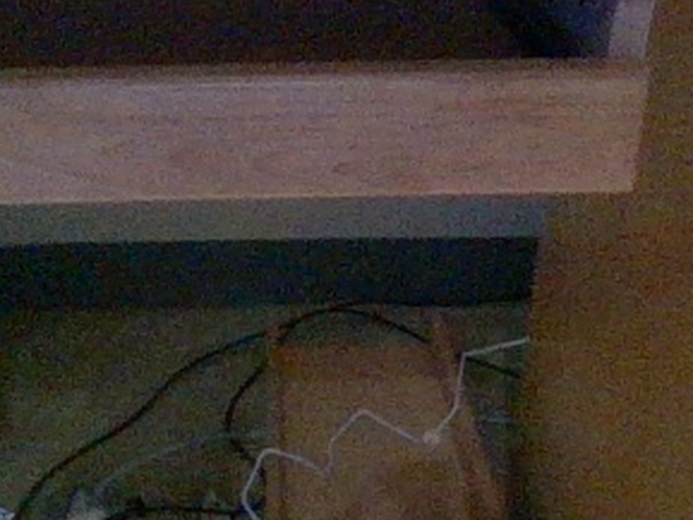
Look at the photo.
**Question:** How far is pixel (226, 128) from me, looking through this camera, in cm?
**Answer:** approximately 33.7 cm

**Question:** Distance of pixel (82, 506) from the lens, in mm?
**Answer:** approximately 1114 mm

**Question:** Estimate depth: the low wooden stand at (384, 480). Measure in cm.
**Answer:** approximately 105.8 cm

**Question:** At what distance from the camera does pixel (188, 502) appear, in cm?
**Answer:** approximately 113.3 cm

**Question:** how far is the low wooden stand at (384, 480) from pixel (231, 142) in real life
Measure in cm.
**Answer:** approximately 77.8 cm

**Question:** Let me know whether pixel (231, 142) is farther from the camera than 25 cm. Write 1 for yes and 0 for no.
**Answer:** 1

